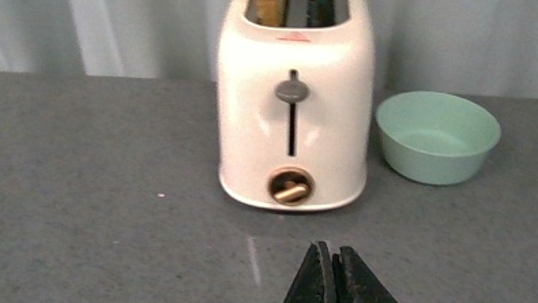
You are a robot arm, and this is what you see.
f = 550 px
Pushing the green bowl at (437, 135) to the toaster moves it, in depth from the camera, closer
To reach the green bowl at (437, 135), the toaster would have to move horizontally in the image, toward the right.
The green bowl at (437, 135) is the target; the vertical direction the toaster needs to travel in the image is down.
